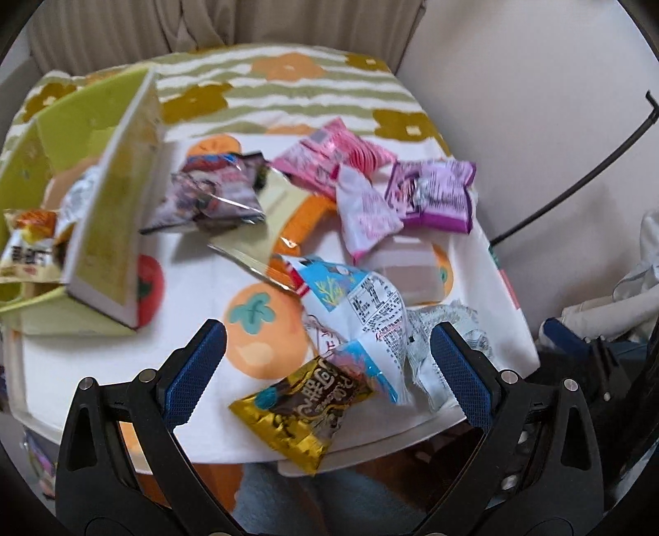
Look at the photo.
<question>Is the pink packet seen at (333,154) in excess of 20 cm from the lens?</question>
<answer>yes</answer>
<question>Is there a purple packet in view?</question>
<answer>yes</answer>
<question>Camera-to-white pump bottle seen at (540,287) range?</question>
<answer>not visible</answer>
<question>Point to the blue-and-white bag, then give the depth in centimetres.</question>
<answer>(358,313), 17.4 cm</answer>
